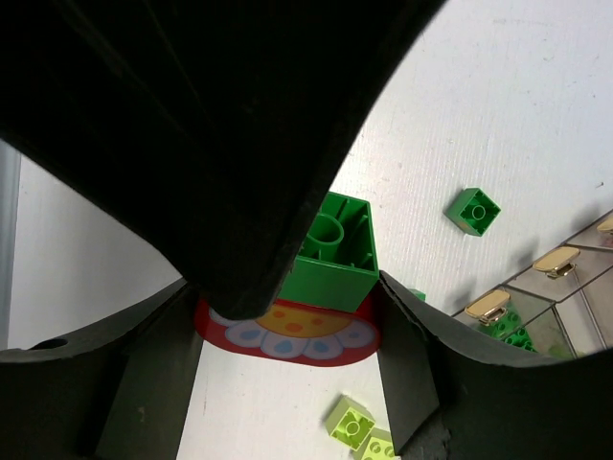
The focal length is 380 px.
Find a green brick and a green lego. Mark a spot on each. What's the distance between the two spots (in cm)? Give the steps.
Green brick: pixel (350, 424), depth ≈ 33.4 cm
Green lego: pixel (471, 211), depth ≈ 33.4 cm
Difference in the image plane ≈ 21.9 cm
Depth difference = 33.4 - 33.4 = 0.0 cm
Distance = sqrt(difference in the image plane^2 + depth difference^2) = sqrt(21.9^2 + 0.0^2) = 21.9 cm
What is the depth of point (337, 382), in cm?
34.8
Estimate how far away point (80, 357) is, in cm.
6.4
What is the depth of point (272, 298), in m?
0.083
